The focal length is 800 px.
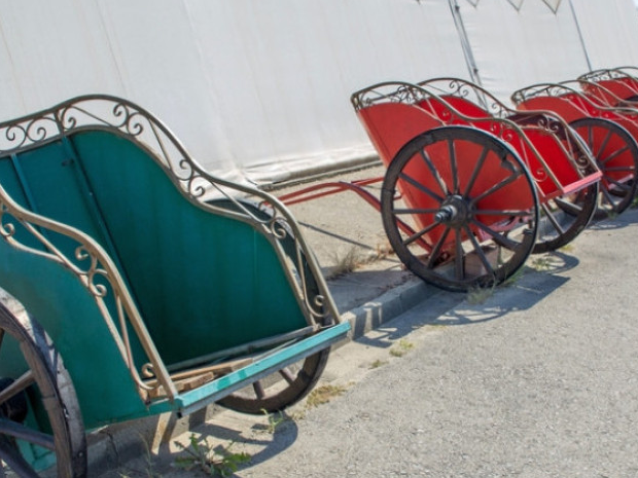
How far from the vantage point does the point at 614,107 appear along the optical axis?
8971 mm

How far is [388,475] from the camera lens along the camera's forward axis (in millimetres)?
3318

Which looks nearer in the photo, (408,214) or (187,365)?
(187,365)

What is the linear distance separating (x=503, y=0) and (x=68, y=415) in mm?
14385

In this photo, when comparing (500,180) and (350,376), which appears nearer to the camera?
(350,376)

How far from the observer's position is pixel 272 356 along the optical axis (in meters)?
2.98

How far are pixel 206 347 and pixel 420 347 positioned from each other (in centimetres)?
154

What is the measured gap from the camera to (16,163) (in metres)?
3.79

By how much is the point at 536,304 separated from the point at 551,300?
0.16m

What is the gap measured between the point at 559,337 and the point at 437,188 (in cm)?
161

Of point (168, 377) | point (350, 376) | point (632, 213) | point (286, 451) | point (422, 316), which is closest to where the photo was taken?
point (168, 377)

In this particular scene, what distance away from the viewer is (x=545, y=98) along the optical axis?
337 inches

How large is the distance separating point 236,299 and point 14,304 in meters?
1.21

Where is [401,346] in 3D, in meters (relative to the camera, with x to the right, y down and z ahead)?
(0.51, 0.66, 4.83)

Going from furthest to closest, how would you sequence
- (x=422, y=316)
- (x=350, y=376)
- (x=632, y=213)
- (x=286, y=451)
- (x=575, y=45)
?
(x=575, y=45) > (x=632, y=213) > (x=422, y=316) > (x=350, y=376) > (x=286, y=451)

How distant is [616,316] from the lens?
17.2 feet

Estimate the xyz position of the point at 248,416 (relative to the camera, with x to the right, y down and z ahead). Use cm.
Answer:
(-35, 89, 399)

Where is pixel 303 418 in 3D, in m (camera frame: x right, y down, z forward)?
(-0.08, 0.88, 3.89)

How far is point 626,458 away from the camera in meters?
3.35

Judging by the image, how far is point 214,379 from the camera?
2.86 meters

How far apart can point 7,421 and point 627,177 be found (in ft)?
22.9

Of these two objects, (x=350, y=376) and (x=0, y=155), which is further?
(x=350, y=376)

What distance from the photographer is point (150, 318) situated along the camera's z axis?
12.9 feet
